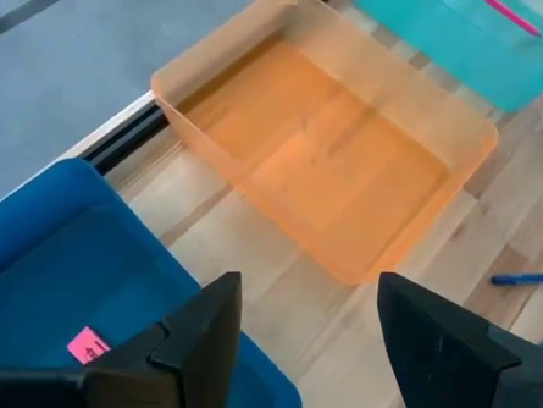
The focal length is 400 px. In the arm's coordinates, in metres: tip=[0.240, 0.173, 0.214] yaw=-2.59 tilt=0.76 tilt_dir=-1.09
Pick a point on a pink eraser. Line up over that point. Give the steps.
Pink eraser: at (87, 347)
Spot straight below the gripper: (276, 360)
Offset right in the picture ≈ -0.147 m
Offset up in the picture ≈ 0.007 m
Picture right, in the arm's axes = (cos(yaw), sin(yaw)) = (cos(-2.59), sin(-2.59)) = (-0.852, -0.524)
Picture up, in the arm's axes = (-sin(yaw), cos(yaw)) = (0.524, -0.852)
Move = offset right * picture right + offset up * picture up = -0.147 * (-0.852, -0.524) + 0.007 * (0.524, -0.852) = (0.129, 0.071) m
New position = tip + move = (0.240, 0.173) + (0.129, 0.071) = (0.369, 0.244) m
Distance to move = sqrt(0.129^2 + 0.071^2) = 0.147 m
Lined up before the move (within 0.02 m)? 0.147 >= 0.02, so no
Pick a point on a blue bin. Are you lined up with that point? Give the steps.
Blue bin: at (56, 266)
Spot straight below the gripper: (276, 360)
Offset right in the picture ≈ -0.186 m
Offset up in the picture ≈ 0.073 m
Picture right, in the arm's axes = (cos(yaw), sin(yaw)) = (cos(-2.59), sin(-2.59)) = (-0.852, -0.524)
Picture up, in the arm's axes = (-sin(yaw), cos(yaw)) = (0.524, -0.852)
Move = offset right * picture right + offset up * picture up = -0.186 * (-0.852, -0.524) + 0.073 * (0.524, -0.852) = (0.197, 0.035) m
New position = tip + move = (0.240, 0.173) + (0.197, 0.035) = (0.437, 0.208) m
Distance to move = sqrt(0.197^2 + 0.035^2) = 0.200 m
Lined up (within 0.02 m)? 0.200 >= 0.02, so no
